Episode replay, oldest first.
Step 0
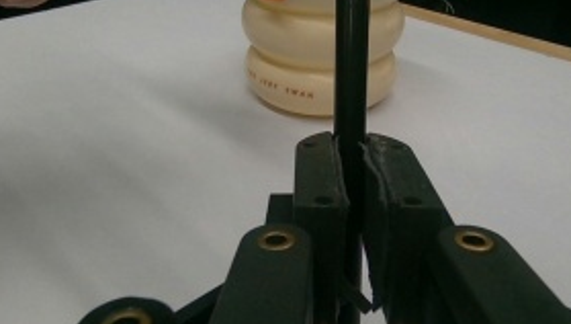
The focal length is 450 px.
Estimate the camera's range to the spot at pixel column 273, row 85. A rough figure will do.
271 mm

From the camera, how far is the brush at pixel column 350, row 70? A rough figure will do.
87 mm

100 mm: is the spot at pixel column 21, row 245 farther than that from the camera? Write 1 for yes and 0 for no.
1

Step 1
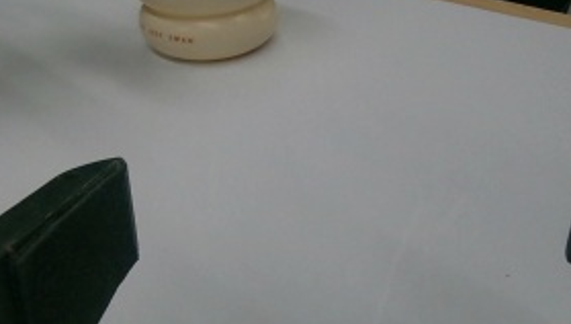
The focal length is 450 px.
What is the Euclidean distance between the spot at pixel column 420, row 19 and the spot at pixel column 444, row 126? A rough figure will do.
159 mm

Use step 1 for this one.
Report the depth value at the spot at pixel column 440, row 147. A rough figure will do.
237 mm

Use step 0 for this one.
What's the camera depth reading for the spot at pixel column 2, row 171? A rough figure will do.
235 mm

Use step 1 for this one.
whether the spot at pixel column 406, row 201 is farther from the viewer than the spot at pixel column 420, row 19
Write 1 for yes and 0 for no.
0

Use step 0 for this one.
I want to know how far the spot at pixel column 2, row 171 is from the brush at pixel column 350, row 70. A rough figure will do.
217 mm

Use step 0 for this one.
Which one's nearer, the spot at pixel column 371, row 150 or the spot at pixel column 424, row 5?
the spot at pixel column 371, row 150

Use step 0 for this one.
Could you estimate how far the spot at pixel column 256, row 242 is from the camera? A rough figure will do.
71 mm

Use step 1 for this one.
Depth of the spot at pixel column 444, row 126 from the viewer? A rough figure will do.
252 mm

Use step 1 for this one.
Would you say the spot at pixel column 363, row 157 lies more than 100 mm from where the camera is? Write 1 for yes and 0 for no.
1

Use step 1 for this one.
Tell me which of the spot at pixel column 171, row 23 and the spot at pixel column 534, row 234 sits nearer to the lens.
the spot at pixel column 534, row 234

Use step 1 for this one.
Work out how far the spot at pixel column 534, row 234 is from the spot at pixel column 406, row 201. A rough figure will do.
57 mm

